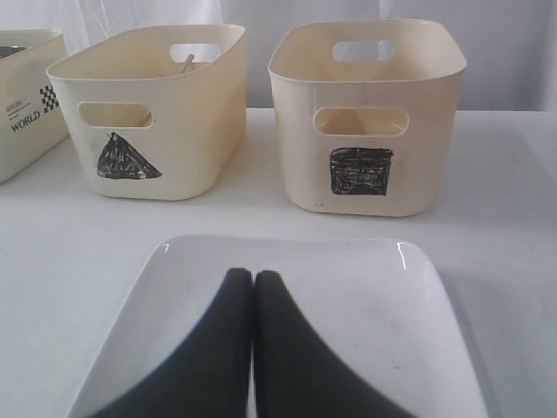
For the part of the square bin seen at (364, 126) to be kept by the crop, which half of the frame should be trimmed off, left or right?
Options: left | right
left

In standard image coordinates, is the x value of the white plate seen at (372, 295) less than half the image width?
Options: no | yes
no

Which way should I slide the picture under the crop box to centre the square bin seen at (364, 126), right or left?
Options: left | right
left

